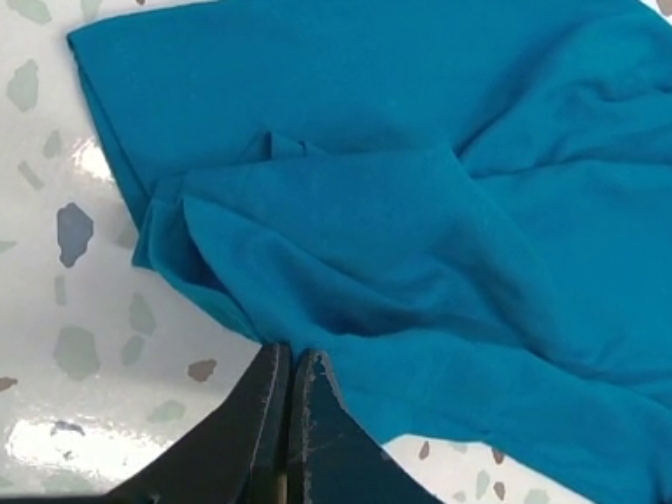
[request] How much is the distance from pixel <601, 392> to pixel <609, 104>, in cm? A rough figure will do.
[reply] 14 cm
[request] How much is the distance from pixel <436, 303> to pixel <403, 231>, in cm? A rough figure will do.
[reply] 4 cm
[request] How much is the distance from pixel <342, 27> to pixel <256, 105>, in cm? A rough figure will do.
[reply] 5 cm
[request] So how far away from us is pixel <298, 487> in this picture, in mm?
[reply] 77 mm
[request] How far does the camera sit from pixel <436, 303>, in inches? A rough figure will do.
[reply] 11 in
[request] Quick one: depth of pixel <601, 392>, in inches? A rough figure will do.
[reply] 14 in
